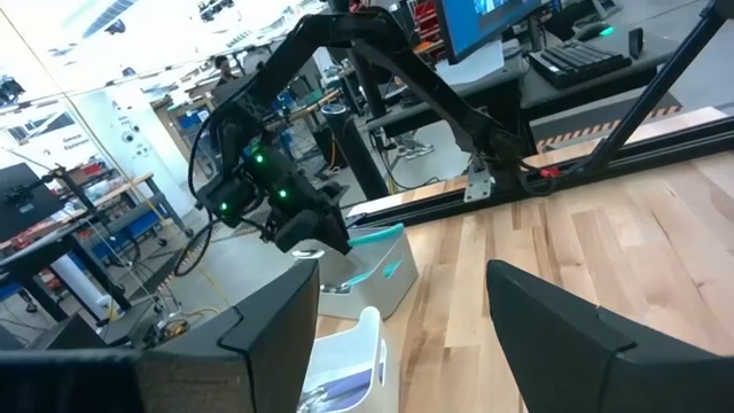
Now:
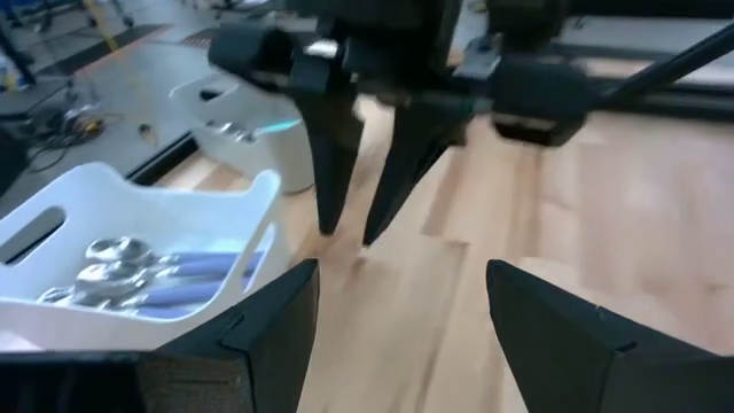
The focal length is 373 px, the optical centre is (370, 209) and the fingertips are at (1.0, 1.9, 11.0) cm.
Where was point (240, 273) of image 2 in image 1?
[377, 379]
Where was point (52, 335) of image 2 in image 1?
out of view
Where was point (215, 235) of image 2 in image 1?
[343, 364]
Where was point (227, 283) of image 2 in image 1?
[372, 388]
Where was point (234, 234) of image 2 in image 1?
[357, 358]
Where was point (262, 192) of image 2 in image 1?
[369, 322]
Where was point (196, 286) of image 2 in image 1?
[344, 401]
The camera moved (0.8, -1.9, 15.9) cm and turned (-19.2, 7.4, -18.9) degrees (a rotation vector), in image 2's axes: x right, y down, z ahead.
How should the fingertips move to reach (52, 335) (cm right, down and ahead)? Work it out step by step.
Same point in image 1: out of view, so can't triangulate
Estimated depth ≈ 23.1 cm
Right of the camera ≈ -20.0 cm
Down from the camera ≈ 7.9 cm
Offset = (right, down, depth) − fingertips = (-20.0, 7.9, 23.1) − (1.0, 1.9, 11.0) = (-21.0, 6.0, 12.1) cm
Between the fingers? no
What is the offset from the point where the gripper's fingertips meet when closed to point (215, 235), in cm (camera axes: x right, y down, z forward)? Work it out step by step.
Same point in image 1: (343, 364)
Lens distortion: small
Without the rotation = (343, 364) rotated by (19.2, -7.4, 18.9) degrees = (271, 211)
Parallax in x = 271 − 215 = 56 px
Pixels from centre = 271 − 370 = -99 px
Depth = (focal length × move right − pixels from centre × move ahead) ÷ parallax = (373 × 0.8 − (-99) × 15.9) ÷ 56 = (298.4 − (-1574.1)) ÷ 56 = 1872.5 ÷ 56 = 33.4 cm
Right of the camera = (x − centre x) × depth ÷ focal length = (215 − 370) × 33.4 ÷ 373 = -13.9 cm
Down from the camera = (y − centre y) × depth ÷ focal length = (235 − 209) × 33.4 ÷ 373 = 2.3 cm
Offset = (right, down, depth) − fingertips = (-13.9, 2.3, 33.4) − (1.0, 1.9, 11.0) = (-14.9, 0.4, 22.4) cm
Between the fingers? no
